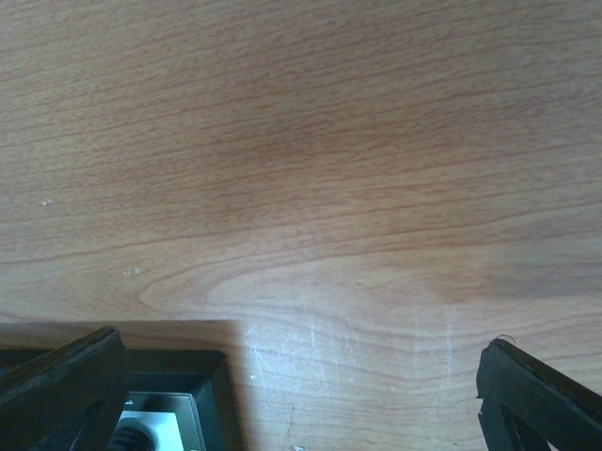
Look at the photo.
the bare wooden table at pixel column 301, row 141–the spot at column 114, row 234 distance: 72mm.
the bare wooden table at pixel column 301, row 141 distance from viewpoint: 107mm.
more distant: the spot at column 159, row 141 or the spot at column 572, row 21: The spot at column 159, row 141.
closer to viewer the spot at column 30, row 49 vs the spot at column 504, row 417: The spot at column 504, row 417.
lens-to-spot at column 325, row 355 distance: 125mm.
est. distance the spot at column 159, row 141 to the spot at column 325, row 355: 88mm.
